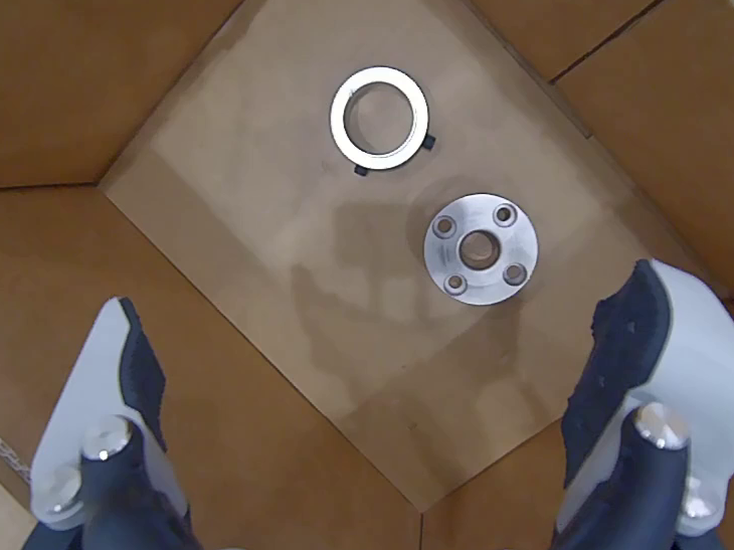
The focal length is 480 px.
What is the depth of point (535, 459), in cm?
25.8
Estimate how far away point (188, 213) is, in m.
0.277
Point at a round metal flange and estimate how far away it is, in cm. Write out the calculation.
Pixel: (480, 243)
Opposite edges: (424, 249), (537, 249)
Span in the image = 537 - 424 = 113 px
Real span ≈ 5.6 cm
Depth = focal length · real span / span in the image = 480 · 5.6 / 113 = 23.8 cm
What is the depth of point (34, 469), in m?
0.083
